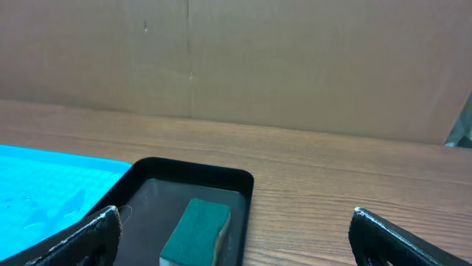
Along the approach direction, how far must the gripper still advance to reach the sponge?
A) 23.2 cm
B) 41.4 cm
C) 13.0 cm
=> C
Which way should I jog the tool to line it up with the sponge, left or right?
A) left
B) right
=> A
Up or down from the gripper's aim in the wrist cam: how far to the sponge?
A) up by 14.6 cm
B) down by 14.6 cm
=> B
